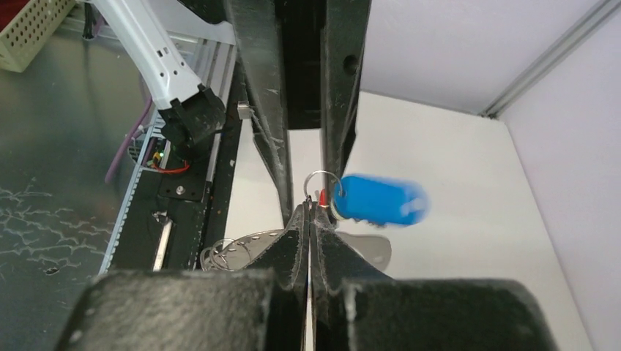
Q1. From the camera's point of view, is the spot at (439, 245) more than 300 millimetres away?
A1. Yes.

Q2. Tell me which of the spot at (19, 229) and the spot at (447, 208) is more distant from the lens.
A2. The spot at (447, 208).

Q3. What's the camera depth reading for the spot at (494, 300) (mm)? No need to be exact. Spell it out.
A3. Thirty-two millimetres.

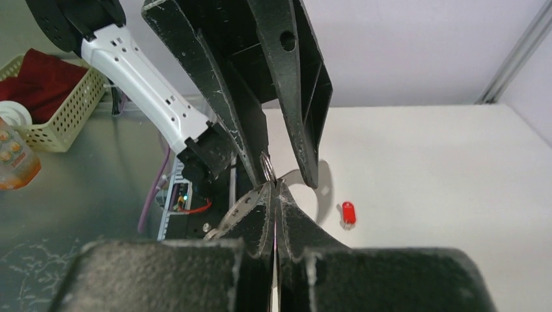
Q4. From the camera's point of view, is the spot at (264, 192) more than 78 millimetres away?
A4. Yes.

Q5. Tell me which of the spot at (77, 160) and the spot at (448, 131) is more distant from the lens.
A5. The spot at (448, 131).

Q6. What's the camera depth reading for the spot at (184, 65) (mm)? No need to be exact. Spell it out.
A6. One hundred fifty-two millimetres.

